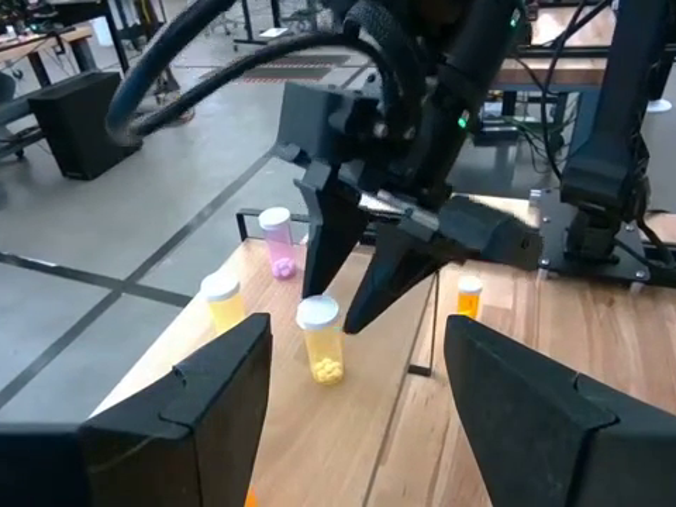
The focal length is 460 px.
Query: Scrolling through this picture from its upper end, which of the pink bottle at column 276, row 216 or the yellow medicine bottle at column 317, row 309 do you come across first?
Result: The pink bottle
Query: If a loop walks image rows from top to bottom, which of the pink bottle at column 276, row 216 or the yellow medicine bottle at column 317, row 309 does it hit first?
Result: The pink bottle
